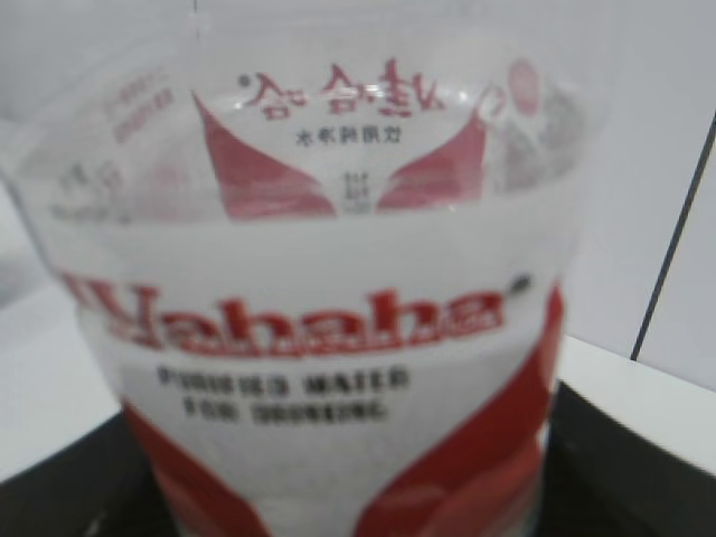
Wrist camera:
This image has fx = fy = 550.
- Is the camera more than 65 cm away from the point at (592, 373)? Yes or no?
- no
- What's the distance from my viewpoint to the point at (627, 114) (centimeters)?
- Looks like 30.3 cm.
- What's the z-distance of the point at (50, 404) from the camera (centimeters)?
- About 30.7 cm.
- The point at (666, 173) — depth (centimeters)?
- Close to 30.3 cm.
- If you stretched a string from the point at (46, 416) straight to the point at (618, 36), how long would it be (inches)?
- approx 14.4 in
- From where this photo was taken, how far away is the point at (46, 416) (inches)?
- The depth is 11.8 in.
